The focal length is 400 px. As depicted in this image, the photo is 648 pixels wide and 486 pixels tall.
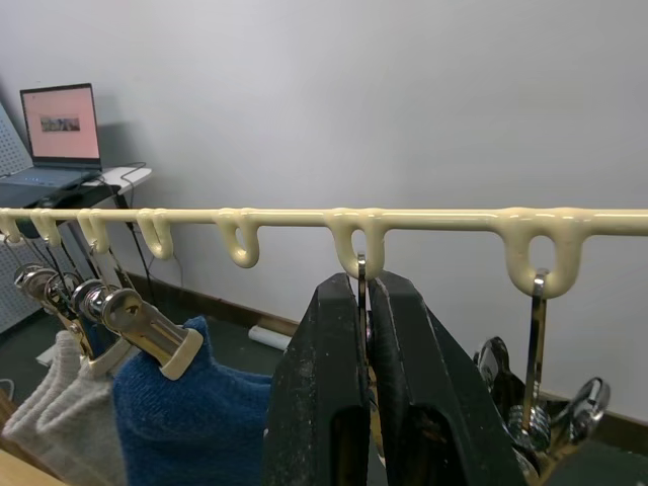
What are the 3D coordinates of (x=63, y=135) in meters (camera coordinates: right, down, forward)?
(-0.681, -0.272, 1.023)

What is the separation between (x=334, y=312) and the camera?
3.03 inches

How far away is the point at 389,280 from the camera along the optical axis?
0.09 m

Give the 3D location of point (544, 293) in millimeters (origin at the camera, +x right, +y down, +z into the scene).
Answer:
(53, 13, 94)

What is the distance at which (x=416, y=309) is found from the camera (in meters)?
0.08

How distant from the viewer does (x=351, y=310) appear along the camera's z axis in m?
0.08

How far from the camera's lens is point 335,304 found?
0.261 ft

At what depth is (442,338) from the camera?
72 millimetres

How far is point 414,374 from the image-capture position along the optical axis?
63 millimetres

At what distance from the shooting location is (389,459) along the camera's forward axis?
0.07 metres

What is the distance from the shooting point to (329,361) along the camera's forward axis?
0.215 ft

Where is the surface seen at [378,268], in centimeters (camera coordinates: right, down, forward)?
(1.3, 0.7, 9.7)

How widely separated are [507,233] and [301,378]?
5.6cm

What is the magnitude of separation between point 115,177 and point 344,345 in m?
1.05
